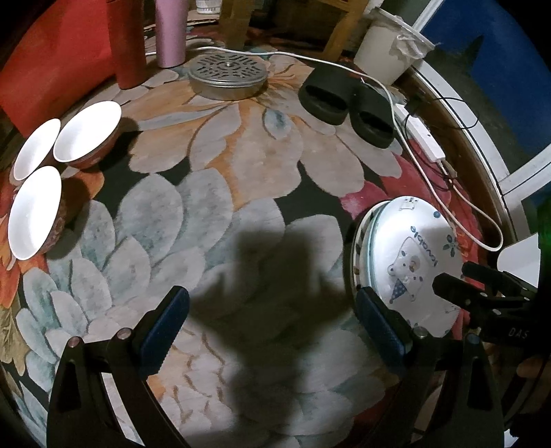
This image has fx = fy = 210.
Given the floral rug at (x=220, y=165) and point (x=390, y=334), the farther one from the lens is the floral rug at (x=220, y=165).
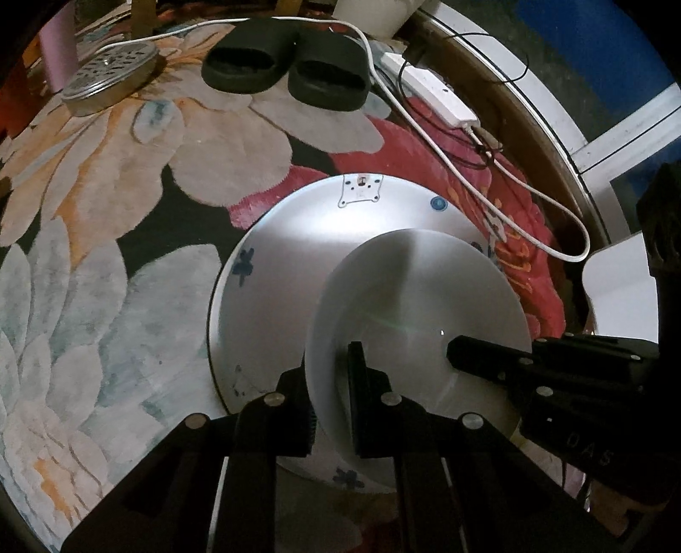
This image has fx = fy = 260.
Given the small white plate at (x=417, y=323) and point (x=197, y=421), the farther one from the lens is the small white plate at (x=417, y=323).
